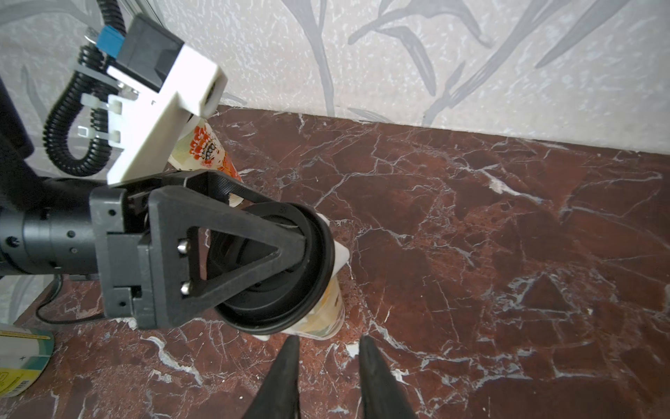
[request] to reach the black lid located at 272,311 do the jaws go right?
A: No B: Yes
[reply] A: No
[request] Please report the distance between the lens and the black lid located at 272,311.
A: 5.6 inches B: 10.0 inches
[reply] A: 5.6 inches
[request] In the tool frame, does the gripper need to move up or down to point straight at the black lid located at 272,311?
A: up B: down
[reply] B: down
